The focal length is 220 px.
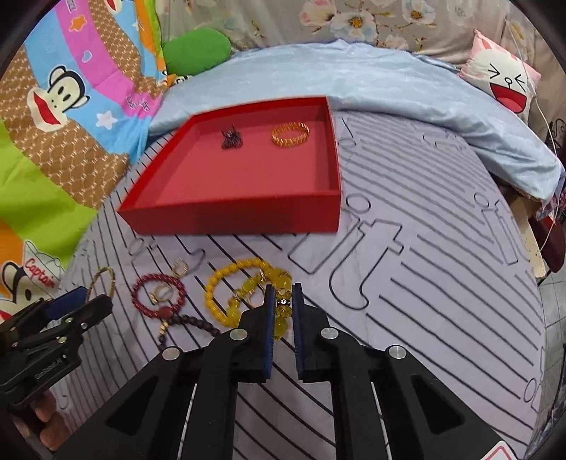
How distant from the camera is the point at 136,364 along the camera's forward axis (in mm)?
145

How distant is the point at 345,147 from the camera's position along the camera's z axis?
0.891 feet

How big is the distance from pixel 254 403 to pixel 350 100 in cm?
43.0

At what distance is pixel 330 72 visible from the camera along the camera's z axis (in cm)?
42.1

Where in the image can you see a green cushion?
(198, 51)

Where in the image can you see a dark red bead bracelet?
(159, 294)

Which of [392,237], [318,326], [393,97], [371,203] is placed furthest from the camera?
[393,97]

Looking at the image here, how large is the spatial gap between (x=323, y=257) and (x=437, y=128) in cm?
35.1

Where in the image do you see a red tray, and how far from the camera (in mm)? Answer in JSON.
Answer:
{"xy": [226, 212], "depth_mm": 181}

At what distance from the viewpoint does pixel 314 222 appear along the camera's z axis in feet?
0.600

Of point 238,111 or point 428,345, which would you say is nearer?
point 428,345

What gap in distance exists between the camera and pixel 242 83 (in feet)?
1.446

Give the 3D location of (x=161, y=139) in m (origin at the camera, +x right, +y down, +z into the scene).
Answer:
(-0.278, -0.223, 0.402)

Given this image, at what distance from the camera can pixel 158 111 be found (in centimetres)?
44.3

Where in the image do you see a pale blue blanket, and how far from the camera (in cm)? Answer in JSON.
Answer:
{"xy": [354, 78], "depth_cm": 38.3}

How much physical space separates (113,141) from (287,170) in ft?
1.480

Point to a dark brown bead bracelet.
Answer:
(189,321)

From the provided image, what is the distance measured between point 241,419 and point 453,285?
20.1 cm

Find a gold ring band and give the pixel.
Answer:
(290,134)

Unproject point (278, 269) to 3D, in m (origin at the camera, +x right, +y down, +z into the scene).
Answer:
(-0.004, 0.026, 0.181)

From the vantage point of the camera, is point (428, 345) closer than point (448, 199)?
Yes

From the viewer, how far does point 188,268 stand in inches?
7.81

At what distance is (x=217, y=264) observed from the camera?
196mm
